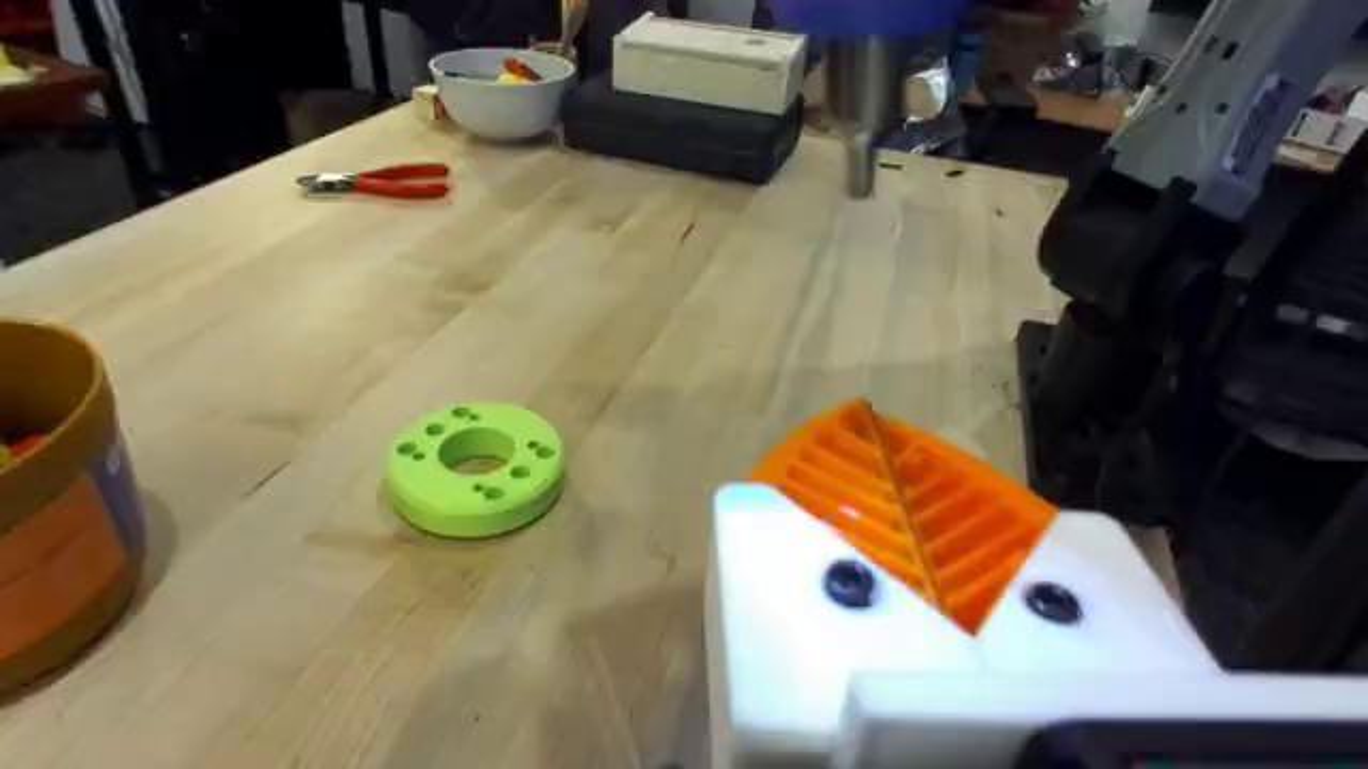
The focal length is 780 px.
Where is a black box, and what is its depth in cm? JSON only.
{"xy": [685, 133], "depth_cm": 78.6}
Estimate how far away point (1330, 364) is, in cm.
115.0
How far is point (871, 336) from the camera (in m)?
0.560
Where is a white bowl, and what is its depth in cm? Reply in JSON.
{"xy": [496, 88], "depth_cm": 78.1}
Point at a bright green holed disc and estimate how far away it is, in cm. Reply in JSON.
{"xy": [475, 464], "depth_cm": 41.3}
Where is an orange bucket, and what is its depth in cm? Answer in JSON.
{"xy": [54, 513], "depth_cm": 27.4}
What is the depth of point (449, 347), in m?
0.511
